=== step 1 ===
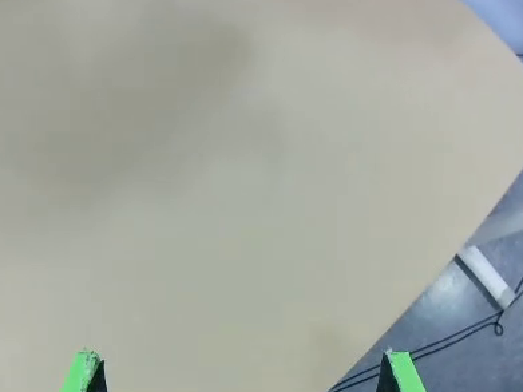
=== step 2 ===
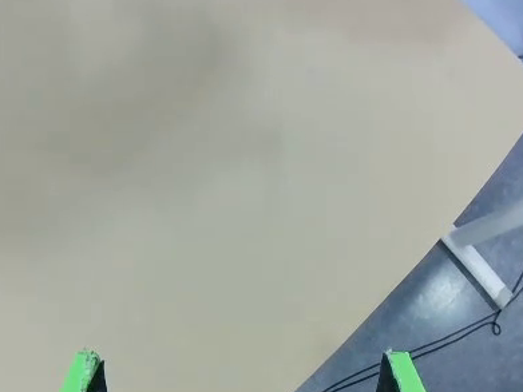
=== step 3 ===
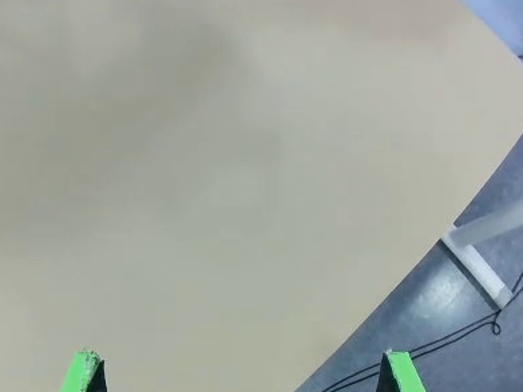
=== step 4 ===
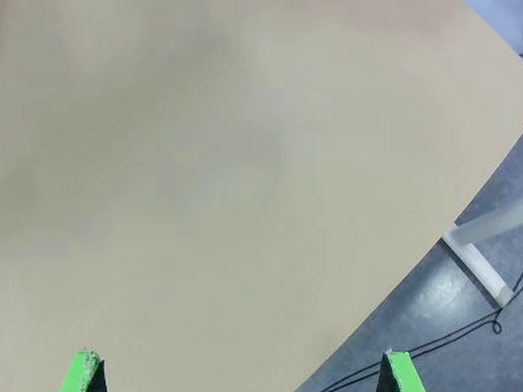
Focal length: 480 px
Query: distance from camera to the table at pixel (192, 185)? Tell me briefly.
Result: 39.1 cm, roughly.
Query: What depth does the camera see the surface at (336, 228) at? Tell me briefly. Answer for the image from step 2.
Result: It's about 39.7 cm away.
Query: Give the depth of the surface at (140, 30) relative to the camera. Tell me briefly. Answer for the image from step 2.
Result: Roughly 43.0 cm from the viewpoint.
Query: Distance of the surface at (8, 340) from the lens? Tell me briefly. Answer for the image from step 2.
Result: Approximately 33.9 cm.
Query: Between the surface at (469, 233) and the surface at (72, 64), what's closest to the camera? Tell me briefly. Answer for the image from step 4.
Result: That's the surface at (72, 64).
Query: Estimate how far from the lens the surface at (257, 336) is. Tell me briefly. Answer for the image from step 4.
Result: Close to 36.4 cm.
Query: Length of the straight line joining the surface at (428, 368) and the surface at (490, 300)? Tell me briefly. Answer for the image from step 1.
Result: Looks like 28.0 cm.
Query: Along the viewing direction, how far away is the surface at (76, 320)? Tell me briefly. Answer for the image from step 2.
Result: 35.1 cm or so.
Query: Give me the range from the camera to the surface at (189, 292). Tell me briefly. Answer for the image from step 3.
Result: I'd estimate 36.9 cm.
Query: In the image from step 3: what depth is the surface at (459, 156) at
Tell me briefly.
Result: Depth: 43.3 cm.
